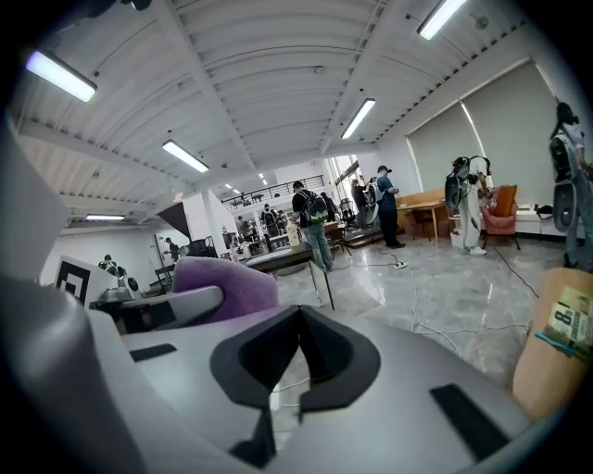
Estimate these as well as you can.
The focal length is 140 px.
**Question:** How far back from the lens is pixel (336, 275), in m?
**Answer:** approximately 2.243 meters

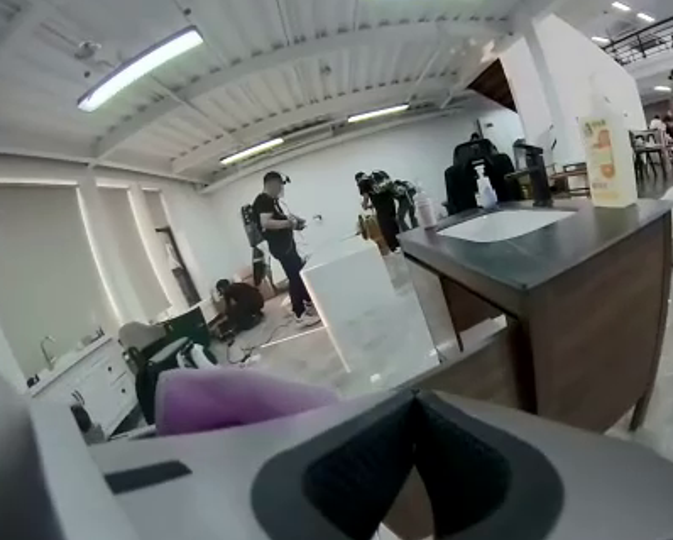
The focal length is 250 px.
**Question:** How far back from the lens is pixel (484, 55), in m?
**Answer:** approximately 2.781 meters

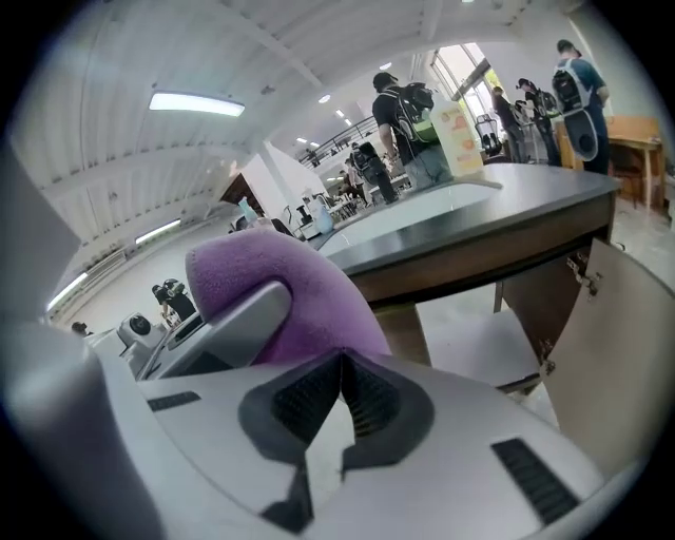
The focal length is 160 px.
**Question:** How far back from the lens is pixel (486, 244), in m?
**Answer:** approximately 0.147 meters

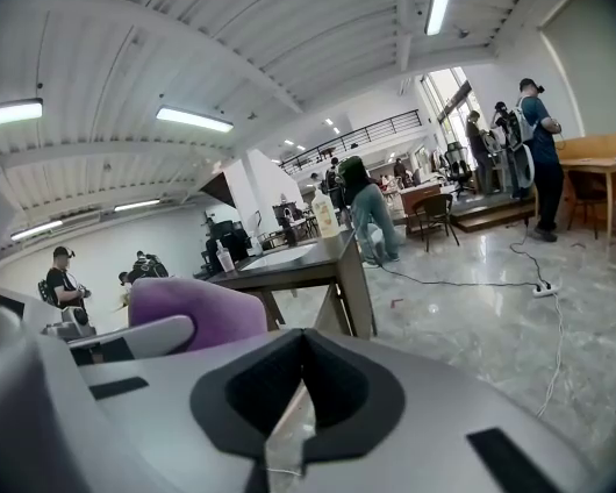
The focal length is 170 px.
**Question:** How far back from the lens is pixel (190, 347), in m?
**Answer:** approximately 0.124 meters

